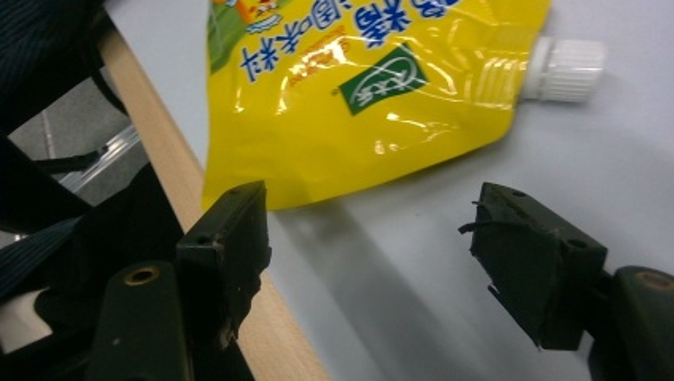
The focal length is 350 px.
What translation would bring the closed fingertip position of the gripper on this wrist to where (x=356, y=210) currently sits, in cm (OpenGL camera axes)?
(-0.1, -0.2, -2.6)

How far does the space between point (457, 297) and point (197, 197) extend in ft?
0.42

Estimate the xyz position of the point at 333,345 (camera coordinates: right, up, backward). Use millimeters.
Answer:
(-1, -55, -121)

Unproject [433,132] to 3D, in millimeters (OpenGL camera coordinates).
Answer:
(36, 21, -129)

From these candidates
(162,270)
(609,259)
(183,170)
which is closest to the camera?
(162,270)

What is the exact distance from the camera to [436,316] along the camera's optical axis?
0.374 ft

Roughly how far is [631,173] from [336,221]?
0.10 meters

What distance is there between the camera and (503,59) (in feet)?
0.41

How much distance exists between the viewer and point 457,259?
0.390ft

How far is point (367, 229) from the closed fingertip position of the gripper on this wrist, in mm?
23

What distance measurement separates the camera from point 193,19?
0.23m

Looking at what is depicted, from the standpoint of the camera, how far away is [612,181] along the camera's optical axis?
4.43 inches

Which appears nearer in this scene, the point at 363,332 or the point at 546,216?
the point at 546,216

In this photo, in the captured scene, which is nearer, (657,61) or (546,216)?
(546,216)

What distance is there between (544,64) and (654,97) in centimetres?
4.2

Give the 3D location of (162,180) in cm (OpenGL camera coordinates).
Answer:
(-9.5, 0.5, -18.9)

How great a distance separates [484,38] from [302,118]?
0.256 ft

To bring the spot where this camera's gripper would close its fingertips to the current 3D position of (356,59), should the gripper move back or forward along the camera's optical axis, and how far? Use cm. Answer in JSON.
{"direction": "forward", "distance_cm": 3.4}

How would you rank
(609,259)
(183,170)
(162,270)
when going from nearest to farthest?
1. (162,270)
2. (609,259)
3. (183,170)

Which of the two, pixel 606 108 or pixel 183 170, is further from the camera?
pixel 183 170

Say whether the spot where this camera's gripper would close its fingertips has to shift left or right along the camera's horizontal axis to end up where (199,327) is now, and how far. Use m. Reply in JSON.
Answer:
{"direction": "left", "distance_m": 0.037}

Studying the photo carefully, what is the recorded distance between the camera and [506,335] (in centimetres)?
10.6

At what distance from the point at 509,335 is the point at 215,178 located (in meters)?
0.12

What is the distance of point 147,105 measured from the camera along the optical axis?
22.0 centimetres

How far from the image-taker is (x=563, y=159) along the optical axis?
12.0 cm

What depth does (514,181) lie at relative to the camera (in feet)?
0.40
